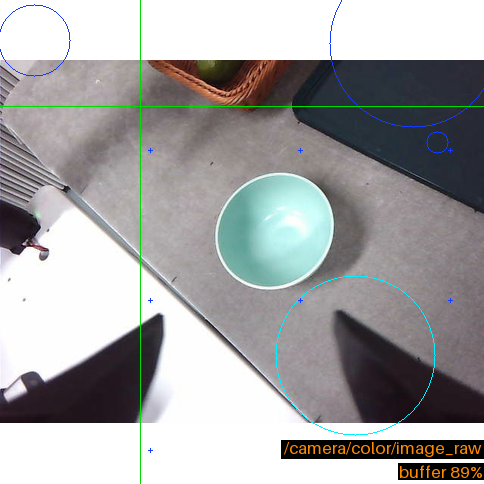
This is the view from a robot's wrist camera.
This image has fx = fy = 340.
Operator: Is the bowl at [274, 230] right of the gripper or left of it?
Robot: right
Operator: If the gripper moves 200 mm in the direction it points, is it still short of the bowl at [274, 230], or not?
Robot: yep
